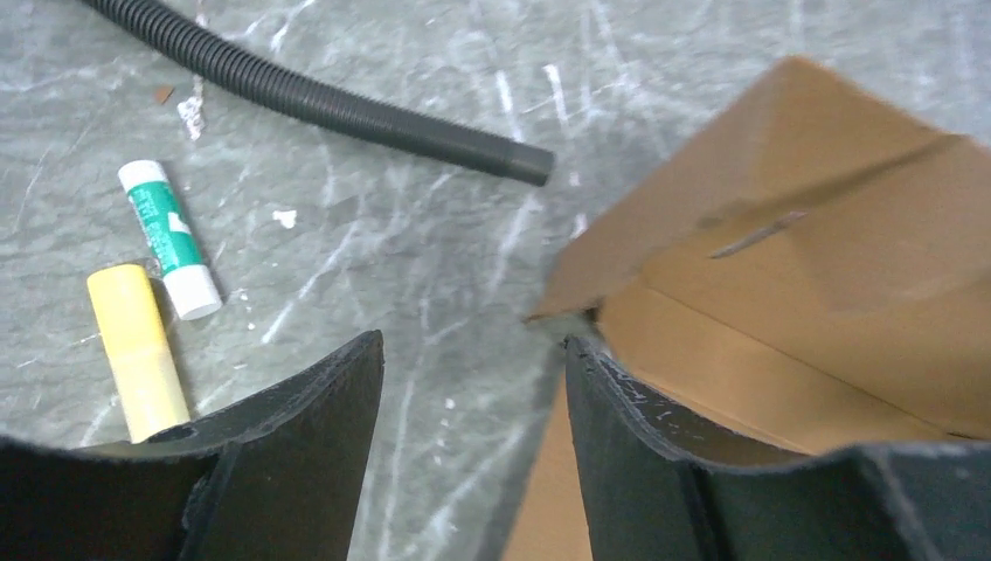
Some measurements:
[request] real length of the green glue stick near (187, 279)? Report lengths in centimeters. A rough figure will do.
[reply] 8 cm end to end.
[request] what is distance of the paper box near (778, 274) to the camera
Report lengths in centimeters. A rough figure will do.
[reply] Depth: 26 cm.
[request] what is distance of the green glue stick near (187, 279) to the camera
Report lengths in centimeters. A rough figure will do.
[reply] 24 cm or so.
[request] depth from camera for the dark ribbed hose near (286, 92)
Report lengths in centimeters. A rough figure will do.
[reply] The dark ribbed hose near (286, 92) sits about 28 cm away.
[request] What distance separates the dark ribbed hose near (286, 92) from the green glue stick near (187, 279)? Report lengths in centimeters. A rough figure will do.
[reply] I'd say 11 cm.
